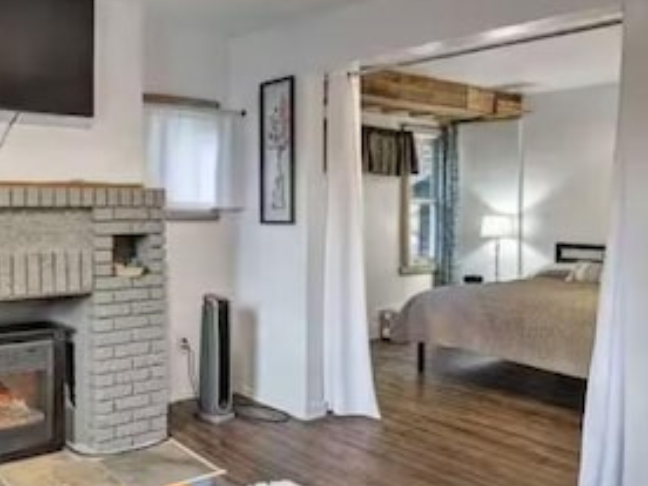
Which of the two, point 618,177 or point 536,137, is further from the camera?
point 536,137

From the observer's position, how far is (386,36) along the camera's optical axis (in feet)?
11.8

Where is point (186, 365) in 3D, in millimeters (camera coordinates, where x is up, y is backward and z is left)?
(-755, -4257, 868)

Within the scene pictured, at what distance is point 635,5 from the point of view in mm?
2703

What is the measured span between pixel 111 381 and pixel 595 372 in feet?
6.99

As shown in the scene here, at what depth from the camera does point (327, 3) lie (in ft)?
12.1

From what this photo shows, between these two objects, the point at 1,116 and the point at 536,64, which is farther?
the point at 536,64

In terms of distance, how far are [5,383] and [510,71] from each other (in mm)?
4331

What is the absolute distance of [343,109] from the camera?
159 inches

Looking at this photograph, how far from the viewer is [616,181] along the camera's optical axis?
283cm

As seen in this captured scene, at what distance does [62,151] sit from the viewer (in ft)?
11.0

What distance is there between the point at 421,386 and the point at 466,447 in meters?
1.23

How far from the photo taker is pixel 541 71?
18.7 ft

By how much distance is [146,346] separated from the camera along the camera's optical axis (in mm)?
3439

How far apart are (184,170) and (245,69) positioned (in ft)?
2.53

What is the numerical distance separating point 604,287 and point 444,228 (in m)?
4.35

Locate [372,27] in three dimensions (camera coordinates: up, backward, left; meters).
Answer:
(1.12, -3.64, -0.23)

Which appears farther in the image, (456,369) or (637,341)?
(456,369)

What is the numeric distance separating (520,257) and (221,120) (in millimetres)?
3835

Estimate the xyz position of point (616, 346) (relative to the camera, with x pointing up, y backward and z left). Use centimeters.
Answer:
(-39, -293, -110)

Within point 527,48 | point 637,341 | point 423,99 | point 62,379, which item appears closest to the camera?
point 637,341

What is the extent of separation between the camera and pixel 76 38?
3240 mm

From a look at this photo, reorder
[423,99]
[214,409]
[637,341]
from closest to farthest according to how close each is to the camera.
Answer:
[637,341] → [214,409] → [423,99]
